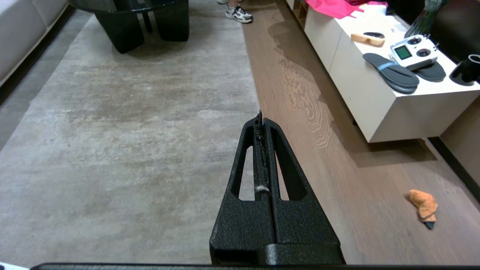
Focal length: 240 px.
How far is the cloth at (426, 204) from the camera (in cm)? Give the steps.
Physical span ~ 8.1 cm
Endpoints: (417, 209), (435, 200)
Apparent span = sqrt((435 - 417)**2 + (209 - 200)**2) = 20 px
Depth = focal length * physical span / apparent span = 240 * 8.1 / 20 = 97.2 cm
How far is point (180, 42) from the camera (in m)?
1.957
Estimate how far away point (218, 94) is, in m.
1.547
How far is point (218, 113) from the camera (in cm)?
143.5
